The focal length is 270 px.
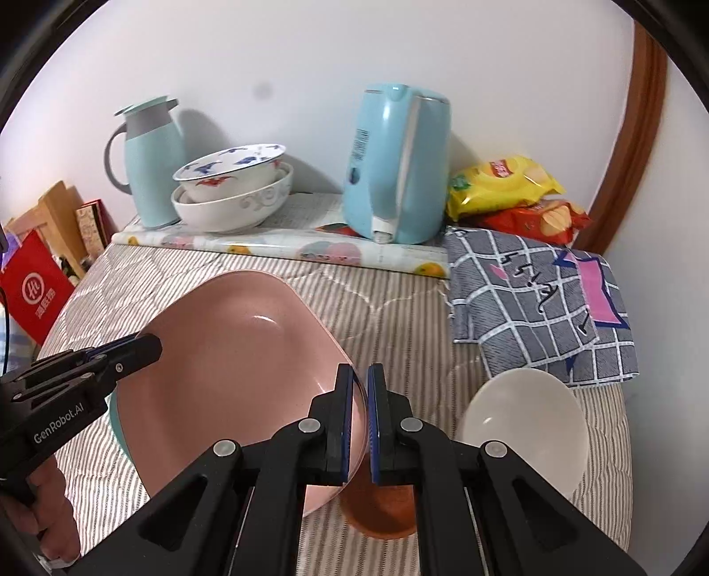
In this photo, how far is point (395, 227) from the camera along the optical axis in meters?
0.325

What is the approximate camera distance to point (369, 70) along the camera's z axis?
30.4 cm

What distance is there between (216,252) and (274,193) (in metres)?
0.119

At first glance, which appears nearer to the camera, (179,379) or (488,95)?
(179,379)

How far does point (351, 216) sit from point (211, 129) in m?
0.341

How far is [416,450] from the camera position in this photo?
68 mm

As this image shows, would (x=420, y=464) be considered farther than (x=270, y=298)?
No

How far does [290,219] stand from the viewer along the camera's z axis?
40.3 centimetres

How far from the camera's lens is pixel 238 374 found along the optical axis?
0.479 ft

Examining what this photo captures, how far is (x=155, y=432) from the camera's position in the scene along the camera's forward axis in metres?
0.115

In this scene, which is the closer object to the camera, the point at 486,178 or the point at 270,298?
the point at 270,298

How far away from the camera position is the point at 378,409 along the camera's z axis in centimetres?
8.6

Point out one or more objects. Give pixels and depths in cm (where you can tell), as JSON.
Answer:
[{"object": "small orange-brown bowl", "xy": [381, 510], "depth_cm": 16.2}, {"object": "fruit-print mat", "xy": [284, 244], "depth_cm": 32.6}, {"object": "plate", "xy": [235, 355], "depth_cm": 15.0}, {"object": "blue electric kettle", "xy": [399, 164], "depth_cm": 22.7}, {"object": "white bowl", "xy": [527, 421], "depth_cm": 20.5}, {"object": "red bag", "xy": [36, 288]}]

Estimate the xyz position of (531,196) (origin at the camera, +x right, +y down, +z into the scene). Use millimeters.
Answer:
(236, -145, 303)

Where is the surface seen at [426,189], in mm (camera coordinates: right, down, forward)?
(81, -135, 302)

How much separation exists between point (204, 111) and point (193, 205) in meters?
0.252

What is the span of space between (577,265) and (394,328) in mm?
243

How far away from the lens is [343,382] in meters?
0.102
